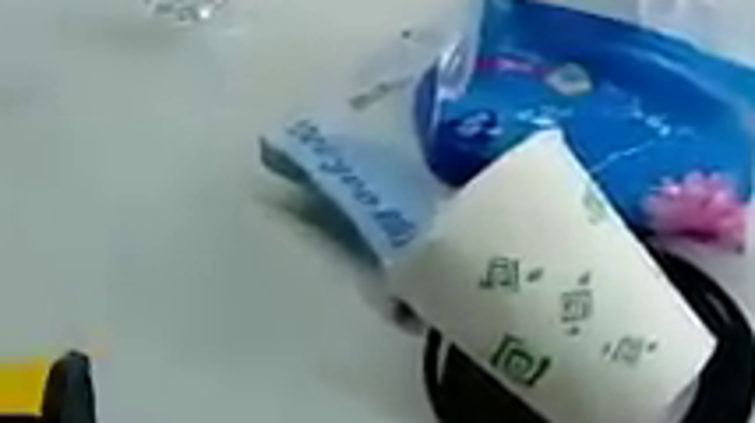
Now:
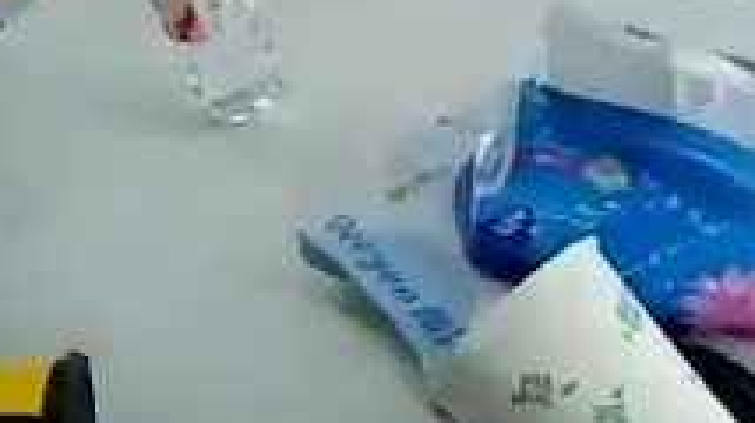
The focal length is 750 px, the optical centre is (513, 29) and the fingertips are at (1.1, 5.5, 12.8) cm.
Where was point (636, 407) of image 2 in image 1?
[602, 295]
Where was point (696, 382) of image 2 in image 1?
[660, 276]
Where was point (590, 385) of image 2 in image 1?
[556, 272]
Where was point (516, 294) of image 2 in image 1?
[483, 179]
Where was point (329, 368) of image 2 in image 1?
[287, 271]
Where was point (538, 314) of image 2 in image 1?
[505, 199]
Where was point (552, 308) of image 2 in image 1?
[518, 194]
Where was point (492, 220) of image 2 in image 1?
[454, 121]
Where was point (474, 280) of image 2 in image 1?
[434, 186]
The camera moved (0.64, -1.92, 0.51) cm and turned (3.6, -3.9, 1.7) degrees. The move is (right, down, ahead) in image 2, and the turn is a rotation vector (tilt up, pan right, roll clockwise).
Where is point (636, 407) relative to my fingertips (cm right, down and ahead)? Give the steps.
Match in image 1: (602, 295)
Lens distortion: too large to triangulate
Estimated depth ≈ 18.5 cm
Right of the camera ≈ 3.4 cm
Down from the camera ≈ 10.4 cm
From the fingertips = (right, down, depth) - fingertips = (3.4, 10.4, 18.5) - (1.1, 5.5, 12.8) = (2.3, 4.9, 5.7) cm
If I closed now, would that point be between the fingertips? no
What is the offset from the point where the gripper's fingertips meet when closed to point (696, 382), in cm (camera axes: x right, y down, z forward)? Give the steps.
Match in image 1: (660, 276)
Lens distortion: too large to triangulate
Estimated depth ≈ 19.9 cm
Right of the camera ≈ 5.4 cm
Down from the camera ≈ 10.4 cm
From the fingertips = (right, down, depth) - fingertips = (5.4, 10.4, 19.9) - (1.1, 5.5, 12.8) = (4.3, 4.9, 7.1) cm
If I closed now, would that point be between the fingertips? no
